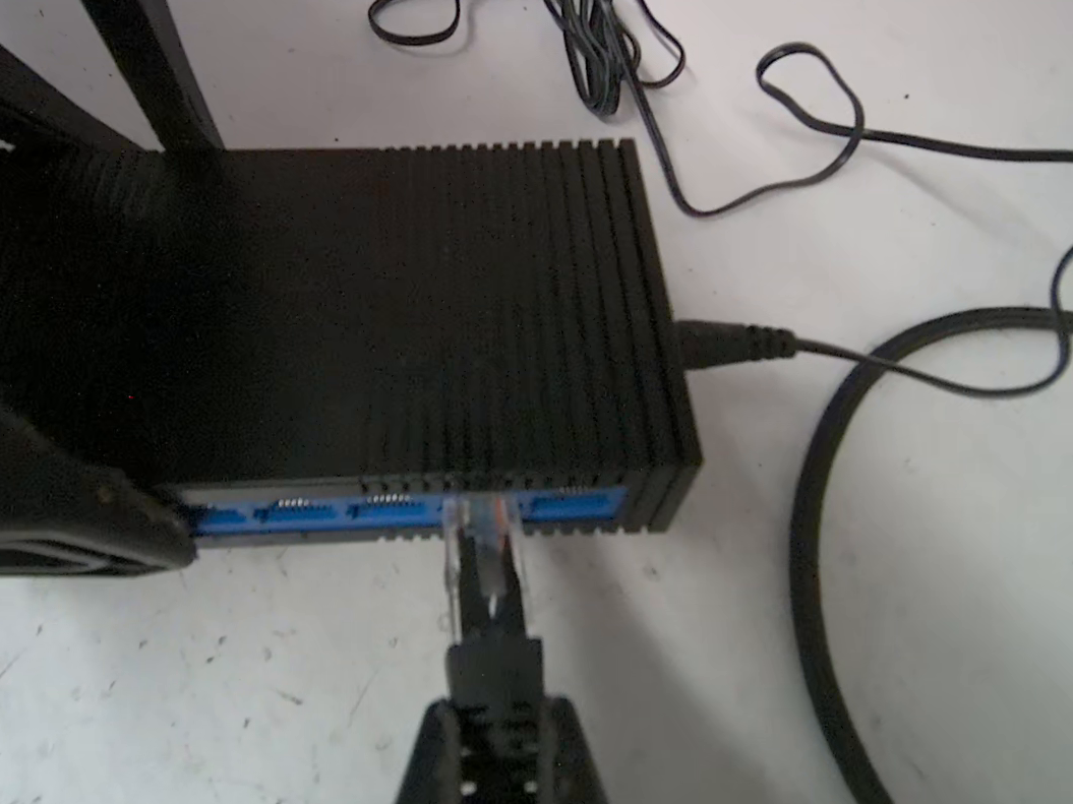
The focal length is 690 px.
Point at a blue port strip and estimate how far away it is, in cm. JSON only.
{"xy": [331, 514], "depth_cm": 11.0}
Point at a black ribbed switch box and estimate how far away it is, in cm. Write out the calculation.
Pixel: (331, 336)
Edge pixels: (262, 150), (266, 541)
Apparent size = √((266 - 262)² + (541 - 150)²) = 391 px
Physical size ≈ 6.7 cm
Depth = focal length · physical size / apparent size = 690 · 6.7 / 391 = 11.8 cm
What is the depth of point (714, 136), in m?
0.235
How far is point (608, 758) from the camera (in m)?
0.140
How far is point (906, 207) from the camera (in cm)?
23.0
